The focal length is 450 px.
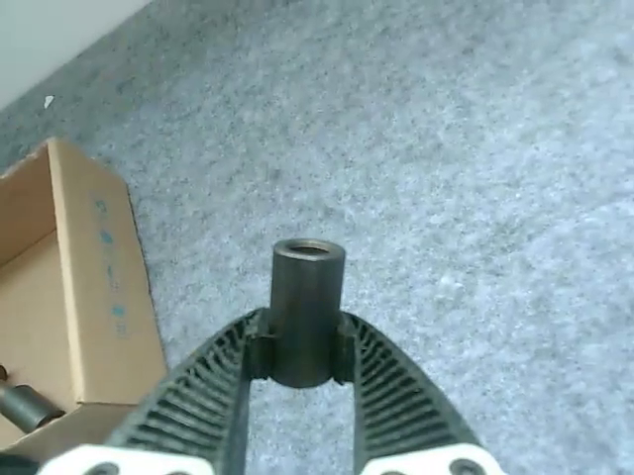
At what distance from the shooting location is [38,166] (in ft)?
0.824

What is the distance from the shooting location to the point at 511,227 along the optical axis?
18.2 centimetres

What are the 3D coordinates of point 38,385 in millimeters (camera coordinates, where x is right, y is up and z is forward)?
(-163, -83, 252)

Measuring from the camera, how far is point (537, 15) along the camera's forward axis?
0.693 ft

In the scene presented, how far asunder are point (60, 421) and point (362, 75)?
0.690ft

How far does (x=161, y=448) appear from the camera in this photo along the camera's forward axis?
76 millimetres

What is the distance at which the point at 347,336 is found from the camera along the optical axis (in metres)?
0.108

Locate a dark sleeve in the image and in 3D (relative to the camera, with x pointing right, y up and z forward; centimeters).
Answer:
(308, 297), at (-0.5, -1.4, 10.4)

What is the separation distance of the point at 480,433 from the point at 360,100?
0.541ft

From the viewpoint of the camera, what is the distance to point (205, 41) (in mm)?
304

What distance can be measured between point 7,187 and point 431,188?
0.235 metres

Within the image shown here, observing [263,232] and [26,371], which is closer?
[263,232]

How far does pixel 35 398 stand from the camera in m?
0.230

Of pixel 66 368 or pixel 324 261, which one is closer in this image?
pixel 324 261

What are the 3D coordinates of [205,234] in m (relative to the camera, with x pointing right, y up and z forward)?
(-0.067, 0.002, 0.245)

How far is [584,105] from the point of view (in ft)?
0.616

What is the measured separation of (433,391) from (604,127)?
5.87 inches

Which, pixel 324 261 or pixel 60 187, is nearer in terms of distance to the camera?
pixel 324 261
